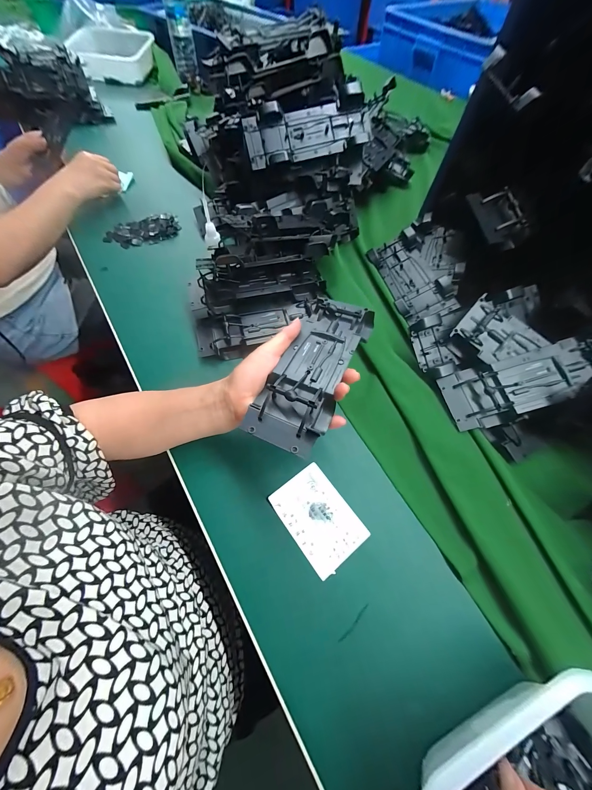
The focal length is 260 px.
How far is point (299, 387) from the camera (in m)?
0.258
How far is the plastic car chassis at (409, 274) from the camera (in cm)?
43.6
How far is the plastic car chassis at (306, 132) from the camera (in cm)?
40.0
